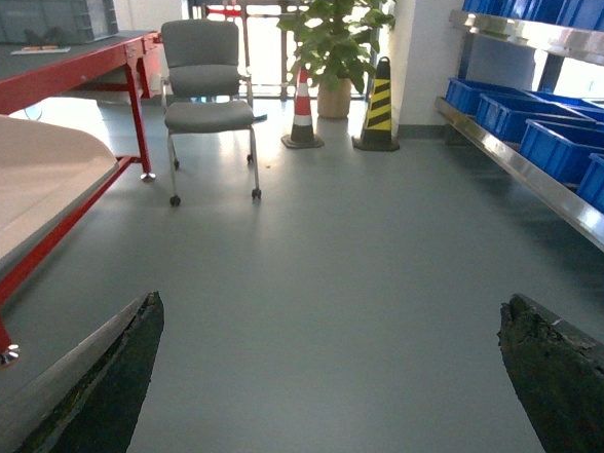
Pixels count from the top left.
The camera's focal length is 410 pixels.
Centering the tool tip on the tray at 19,182 calls for a sideways translation of 22.2cm left.
Measured along the approach axis, the fingertips are short of the tray at 19,182 by 20.7cm.
